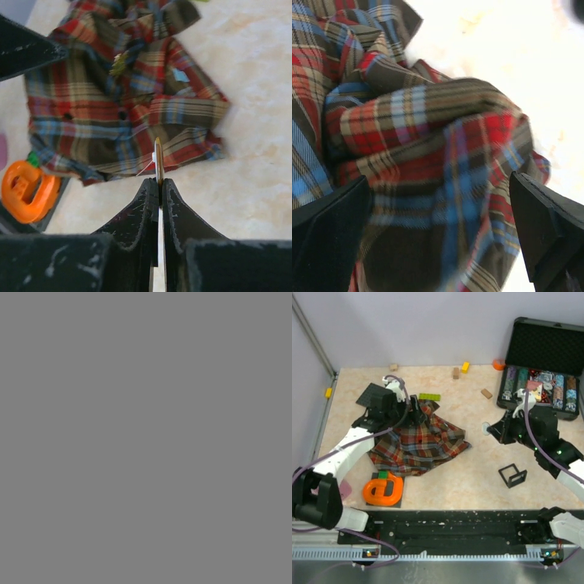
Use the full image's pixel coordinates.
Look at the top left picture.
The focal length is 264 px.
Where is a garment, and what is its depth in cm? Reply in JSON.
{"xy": [116, 115], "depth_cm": 36.4}
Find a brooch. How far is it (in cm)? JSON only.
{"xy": [158, 160], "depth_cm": 14.8}
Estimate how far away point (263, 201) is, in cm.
33.0
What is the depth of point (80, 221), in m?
0.45
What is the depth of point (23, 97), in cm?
60.9
